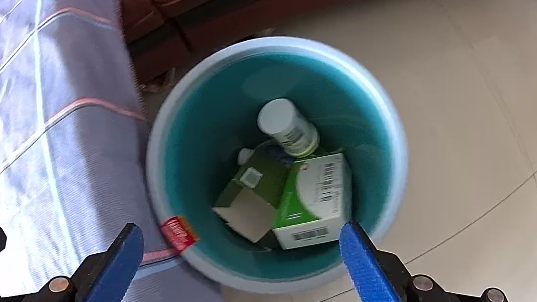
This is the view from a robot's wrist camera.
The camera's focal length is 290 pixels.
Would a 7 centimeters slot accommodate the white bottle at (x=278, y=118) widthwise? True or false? True.
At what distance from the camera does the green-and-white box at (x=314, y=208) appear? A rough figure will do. 28 centimeters.
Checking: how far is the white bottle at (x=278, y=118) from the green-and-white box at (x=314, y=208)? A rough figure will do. 13 centimeters.
